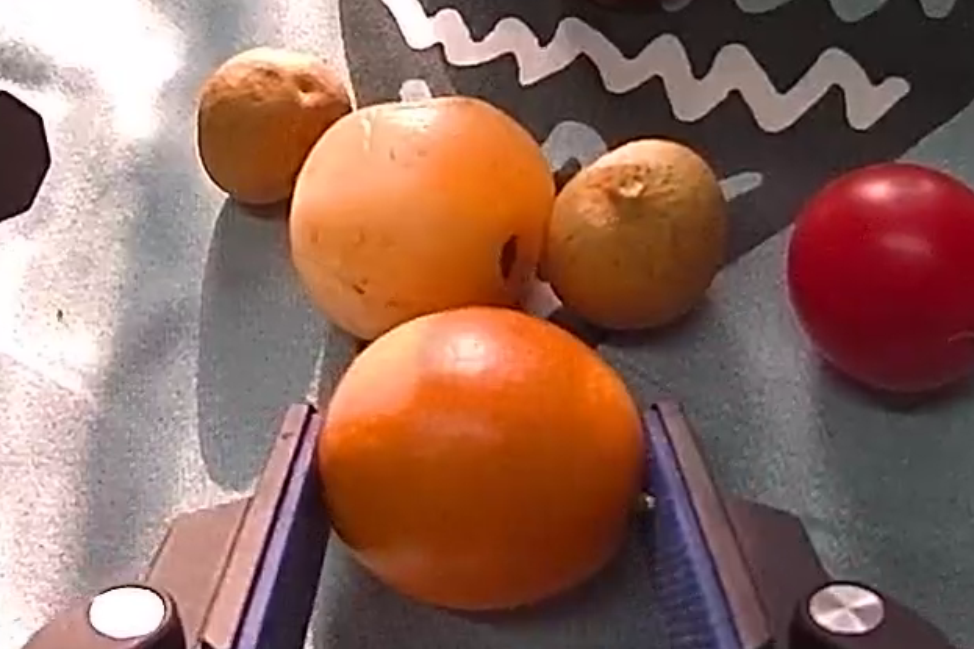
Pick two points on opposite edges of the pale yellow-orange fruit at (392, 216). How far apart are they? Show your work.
Physical span ≈ 3.8 cm
Endpoints: (288, 241), (551, 179)
Apparent span = √((551 - 288)² + (241 - 179)²) = 270 px
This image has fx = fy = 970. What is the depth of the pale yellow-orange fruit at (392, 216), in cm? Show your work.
Distance from the camera = focal length · physical span / apparent span = 970 · 3.8 / 270 = 13.7 cm
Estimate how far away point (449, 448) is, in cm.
10.3
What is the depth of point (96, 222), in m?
0.183
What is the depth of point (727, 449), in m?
0.128
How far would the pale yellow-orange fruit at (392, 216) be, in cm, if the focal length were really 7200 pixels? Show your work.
Distance from the camera = focal length · physical span / apparent span = 7200 · 3.8 / 270 = 101.3 cm
